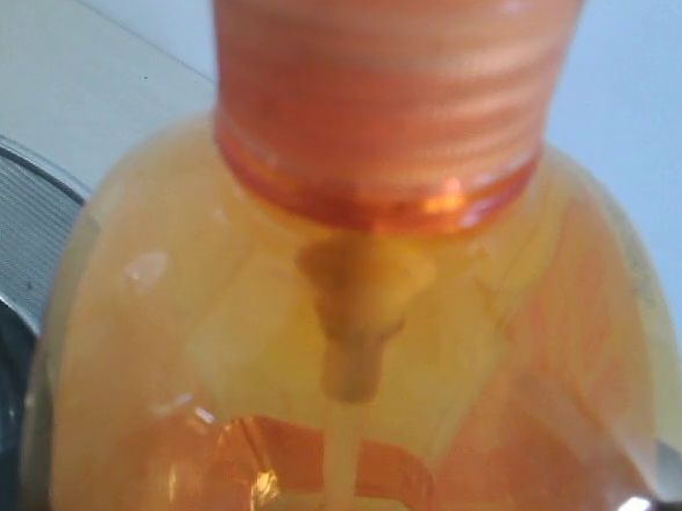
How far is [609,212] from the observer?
37.4 centimetres

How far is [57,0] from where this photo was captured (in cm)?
42.9

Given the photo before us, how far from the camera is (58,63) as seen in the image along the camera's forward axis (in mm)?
383

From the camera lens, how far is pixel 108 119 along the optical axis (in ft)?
1.200

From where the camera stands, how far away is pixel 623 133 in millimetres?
343

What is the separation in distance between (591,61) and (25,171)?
292mm

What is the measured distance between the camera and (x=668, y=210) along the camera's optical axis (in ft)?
1.189

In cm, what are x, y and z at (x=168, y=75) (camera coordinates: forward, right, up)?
(42.4, -12.7, 13.3)

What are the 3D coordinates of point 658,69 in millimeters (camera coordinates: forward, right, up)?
(313, 175, 103)

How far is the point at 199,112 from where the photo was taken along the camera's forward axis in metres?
0.408

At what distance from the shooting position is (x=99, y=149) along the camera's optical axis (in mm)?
345

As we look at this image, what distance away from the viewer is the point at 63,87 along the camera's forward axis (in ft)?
1.211

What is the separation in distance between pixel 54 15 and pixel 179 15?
0.297ft

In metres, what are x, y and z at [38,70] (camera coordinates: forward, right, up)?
(0.370, -0.193, 0.119)
